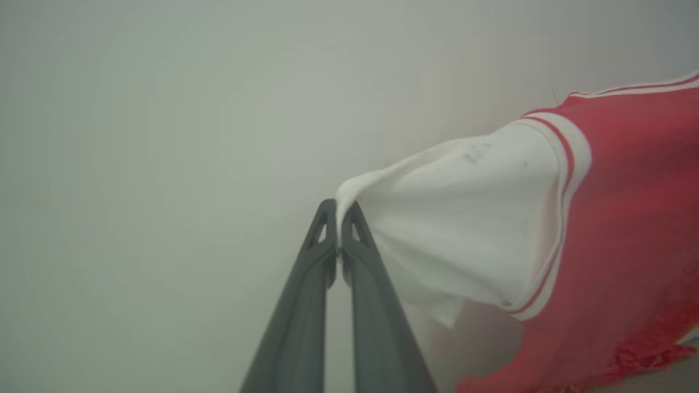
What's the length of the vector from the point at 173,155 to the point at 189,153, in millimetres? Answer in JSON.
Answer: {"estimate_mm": 16}
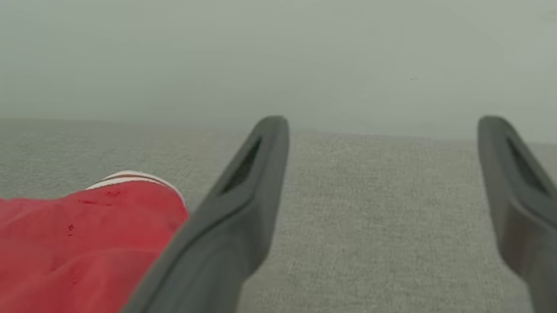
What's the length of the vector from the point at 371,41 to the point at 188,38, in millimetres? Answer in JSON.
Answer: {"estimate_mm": 230}
